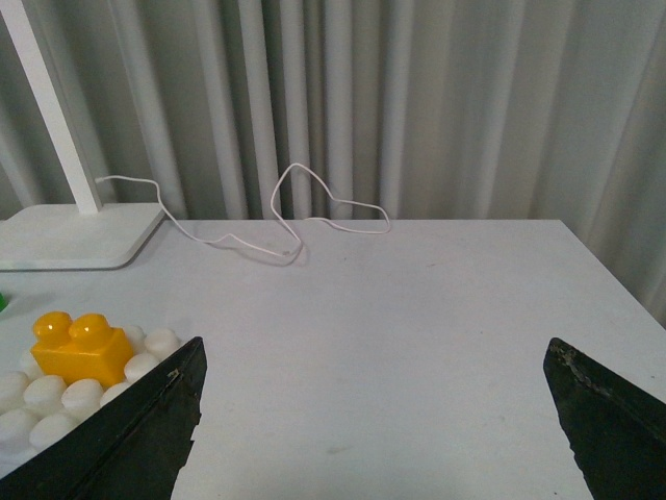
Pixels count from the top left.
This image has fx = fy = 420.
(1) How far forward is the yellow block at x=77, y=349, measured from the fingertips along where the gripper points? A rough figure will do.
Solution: 6in
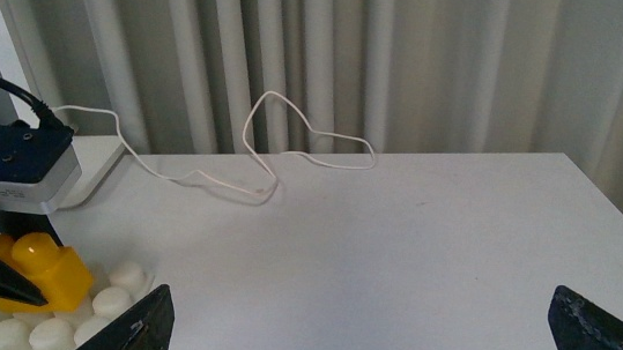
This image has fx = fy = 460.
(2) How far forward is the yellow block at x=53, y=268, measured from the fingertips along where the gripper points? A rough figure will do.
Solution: 6in
